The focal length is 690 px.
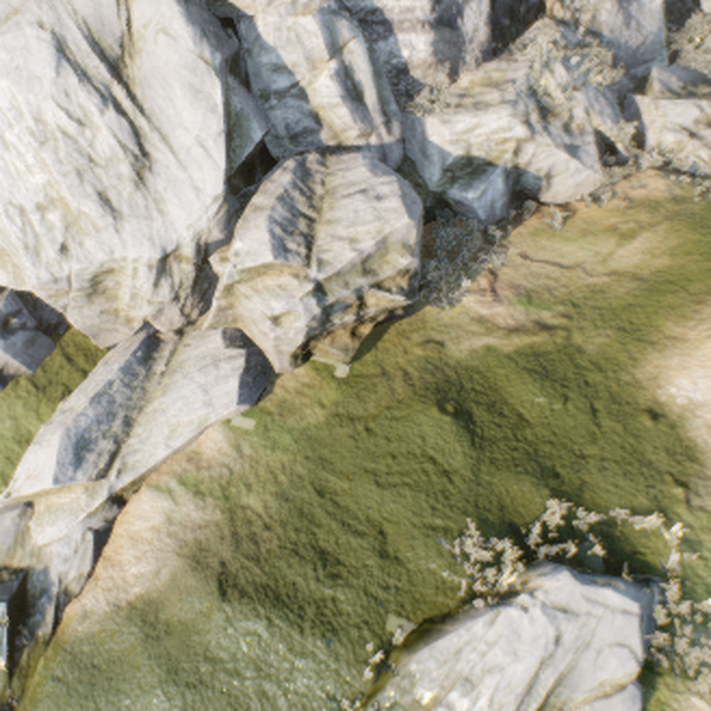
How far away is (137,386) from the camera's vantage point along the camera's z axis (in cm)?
1223

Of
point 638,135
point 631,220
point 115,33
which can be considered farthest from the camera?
point 638,135

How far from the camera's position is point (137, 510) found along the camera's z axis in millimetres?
11388

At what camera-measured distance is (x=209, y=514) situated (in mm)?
11231

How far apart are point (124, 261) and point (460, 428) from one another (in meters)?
6.11

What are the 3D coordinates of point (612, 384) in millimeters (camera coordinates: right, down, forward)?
(3825, 338, 11901)

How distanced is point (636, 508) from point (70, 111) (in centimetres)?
1056

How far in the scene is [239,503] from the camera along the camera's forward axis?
37.0 ft

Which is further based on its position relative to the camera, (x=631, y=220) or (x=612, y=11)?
(x=612, y=11)

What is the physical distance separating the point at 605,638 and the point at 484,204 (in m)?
7.07

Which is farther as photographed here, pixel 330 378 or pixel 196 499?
pixel 330 378

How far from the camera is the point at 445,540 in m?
10.5

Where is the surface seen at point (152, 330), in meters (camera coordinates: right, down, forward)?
(-3.88, -0.49, 12.78)

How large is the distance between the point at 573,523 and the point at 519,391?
2133mm

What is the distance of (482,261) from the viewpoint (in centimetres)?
1323

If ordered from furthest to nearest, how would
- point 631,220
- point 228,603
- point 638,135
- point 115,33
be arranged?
1. point 638,135
2. point 631,220
3. point 115,33
4. point 228,603

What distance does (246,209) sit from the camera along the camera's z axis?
1175 centimetres

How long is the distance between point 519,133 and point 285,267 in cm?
521

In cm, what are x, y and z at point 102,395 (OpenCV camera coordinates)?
(-449, 70, 1186)

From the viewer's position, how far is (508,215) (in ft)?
45.1

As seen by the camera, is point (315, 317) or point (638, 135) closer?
point (315, 317)

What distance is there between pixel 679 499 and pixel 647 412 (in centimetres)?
129

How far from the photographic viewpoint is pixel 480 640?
9.68m
